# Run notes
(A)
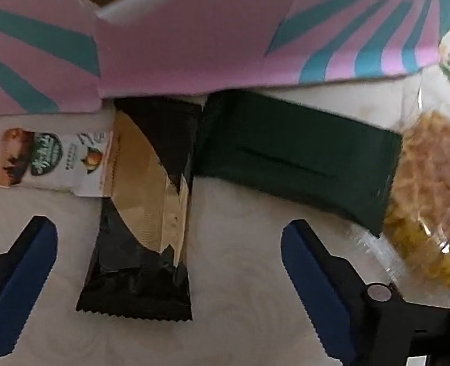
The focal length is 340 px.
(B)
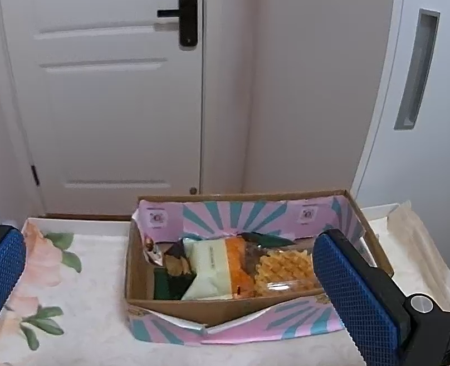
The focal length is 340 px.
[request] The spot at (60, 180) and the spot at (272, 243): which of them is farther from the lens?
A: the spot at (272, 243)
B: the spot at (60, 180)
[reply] B
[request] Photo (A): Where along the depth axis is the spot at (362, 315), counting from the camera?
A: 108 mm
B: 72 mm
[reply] B
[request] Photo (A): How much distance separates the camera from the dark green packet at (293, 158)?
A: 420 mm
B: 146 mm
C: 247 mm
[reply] B
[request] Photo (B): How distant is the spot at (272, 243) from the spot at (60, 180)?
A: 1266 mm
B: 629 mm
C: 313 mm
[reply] A
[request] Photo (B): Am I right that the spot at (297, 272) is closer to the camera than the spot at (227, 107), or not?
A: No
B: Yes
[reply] B
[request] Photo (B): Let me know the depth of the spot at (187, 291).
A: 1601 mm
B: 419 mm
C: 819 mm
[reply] B
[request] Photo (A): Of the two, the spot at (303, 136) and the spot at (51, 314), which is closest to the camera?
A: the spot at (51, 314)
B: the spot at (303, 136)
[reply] A
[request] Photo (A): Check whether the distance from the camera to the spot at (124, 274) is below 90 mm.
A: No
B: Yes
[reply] A
